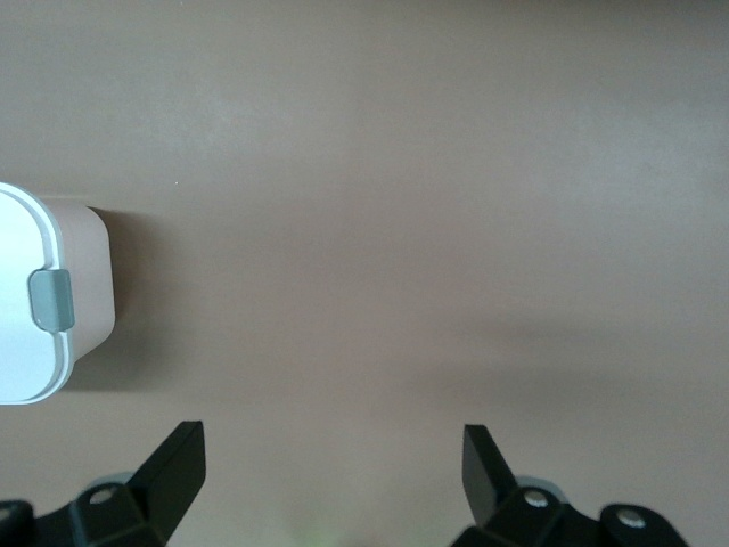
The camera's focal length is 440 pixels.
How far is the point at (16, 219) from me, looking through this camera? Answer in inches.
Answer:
16.9
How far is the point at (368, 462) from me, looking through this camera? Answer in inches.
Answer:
25.4
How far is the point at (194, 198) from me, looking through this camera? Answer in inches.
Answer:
22.8
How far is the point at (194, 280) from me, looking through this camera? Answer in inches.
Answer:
23.6
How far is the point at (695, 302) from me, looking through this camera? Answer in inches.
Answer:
23.6
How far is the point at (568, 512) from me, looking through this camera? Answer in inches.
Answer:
4.2
